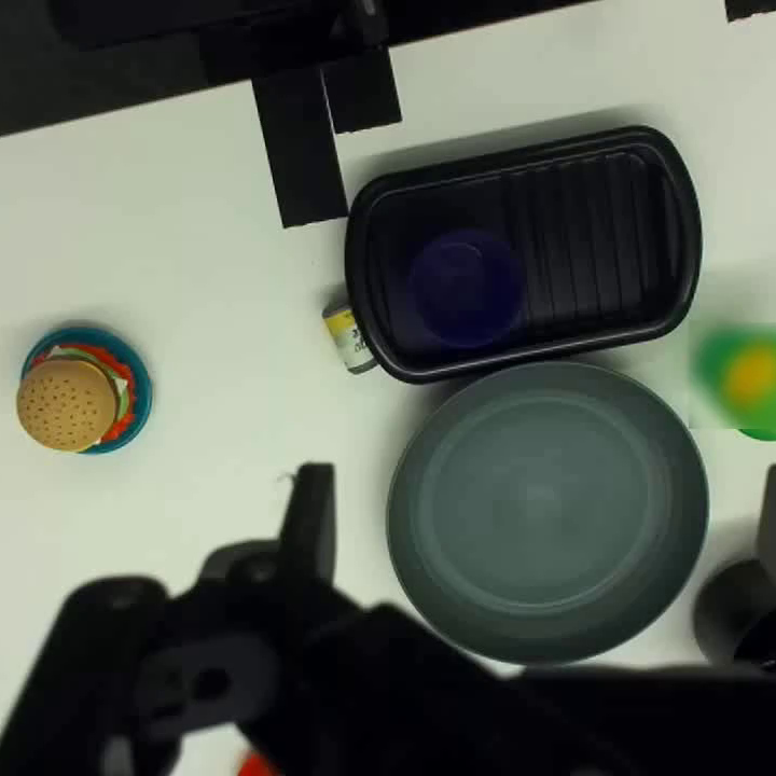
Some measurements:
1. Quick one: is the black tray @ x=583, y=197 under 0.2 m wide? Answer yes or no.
yes
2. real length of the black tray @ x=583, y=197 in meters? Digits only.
0.261
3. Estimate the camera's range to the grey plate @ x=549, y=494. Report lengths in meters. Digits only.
0.642
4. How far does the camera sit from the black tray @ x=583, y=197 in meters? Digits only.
0.584
